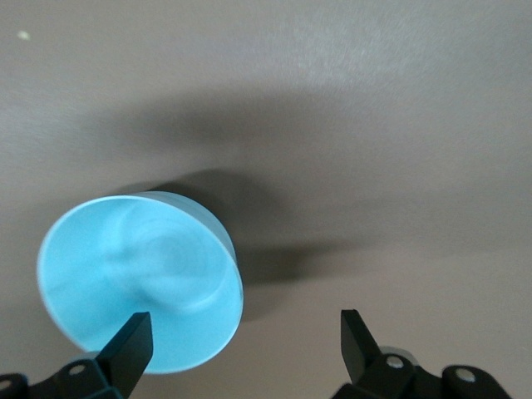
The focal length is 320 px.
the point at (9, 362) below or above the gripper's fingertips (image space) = below
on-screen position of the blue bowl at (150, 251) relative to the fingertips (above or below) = above
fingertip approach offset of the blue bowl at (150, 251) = 0.065 meters
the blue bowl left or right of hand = left
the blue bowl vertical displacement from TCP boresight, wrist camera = up 0.017 meters
